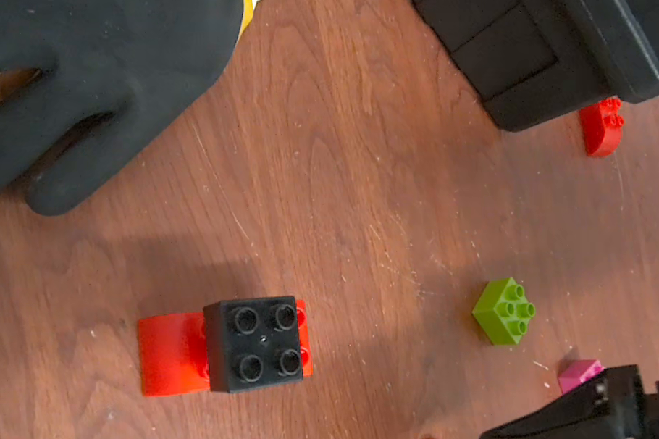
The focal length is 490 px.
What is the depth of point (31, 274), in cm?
19.3
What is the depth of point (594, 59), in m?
0.302
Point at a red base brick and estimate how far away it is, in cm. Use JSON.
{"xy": [171, 355], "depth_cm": 20.4}
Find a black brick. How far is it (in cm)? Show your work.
Location: (254, 342)
Edges: (207, 349), (301, 341)
Span in pixels = √((301 - 207)² + (349 - 341)²) = 94 px
True span ≈ 3.6 cm
Depth = focal length × true span / span in pixels = 490 × 3.6 / 94 = 18.8 cm
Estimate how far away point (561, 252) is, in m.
0.412
